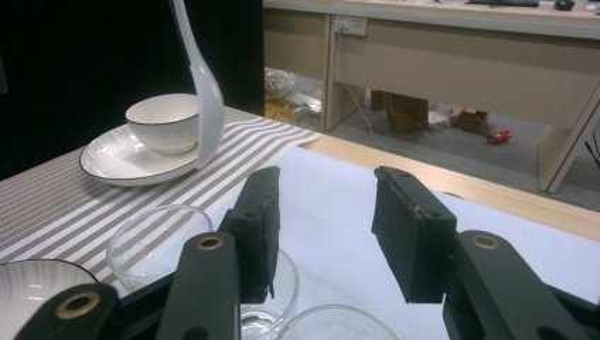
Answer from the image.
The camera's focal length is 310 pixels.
camera to the striped mat at [64, 199] distance pls
Report lengths in cm. Answer: 39.0 cm, roughly.
Where along the depth axis is the held spoon at [201, 92], counting from the camera, in cm? Answer: I'd estimate 16.2 cm.
What depth would a depth sensor at the camera report for the plate at [113, 166], in cm? Answer: Close to 43.7 cm.
